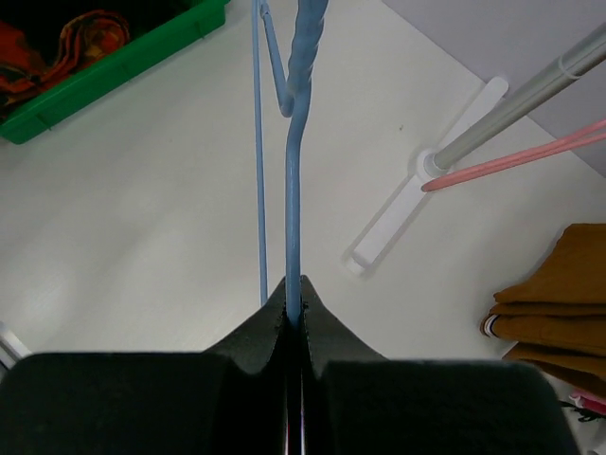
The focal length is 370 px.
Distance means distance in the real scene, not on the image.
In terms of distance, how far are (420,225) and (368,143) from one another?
0.137m

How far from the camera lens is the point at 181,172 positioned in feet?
1.637

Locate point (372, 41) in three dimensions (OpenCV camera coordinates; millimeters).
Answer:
(108, -293, 571)

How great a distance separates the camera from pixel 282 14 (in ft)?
1.868

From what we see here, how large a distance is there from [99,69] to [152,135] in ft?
0.321

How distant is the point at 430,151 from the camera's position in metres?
0.506

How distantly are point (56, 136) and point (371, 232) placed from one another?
44.3cm

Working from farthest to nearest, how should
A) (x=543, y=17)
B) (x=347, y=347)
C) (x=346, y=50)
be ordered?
1. (x=346, y=50)
2. (x=543, y=17)
3. (x=347, y=347)

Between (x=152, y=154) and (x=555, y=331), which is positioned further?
(x=152, y=154)

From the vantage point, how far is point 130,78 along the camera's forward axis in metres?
0.519

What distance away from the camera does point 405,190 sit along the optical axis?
19.64 inches

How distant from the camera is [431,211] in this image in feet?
1.688

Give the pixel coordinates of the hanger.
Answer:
[294,191]

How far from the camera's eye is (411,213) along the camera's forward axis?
0.510m

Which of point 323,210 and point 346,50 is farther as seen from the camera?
point 346,50

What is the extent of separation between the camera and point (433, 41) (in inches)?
22.77

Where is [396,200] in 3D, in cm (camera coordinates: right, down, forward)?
(12.4, -4.0, 49.4)

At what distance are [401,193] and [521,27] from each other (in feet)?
0.858
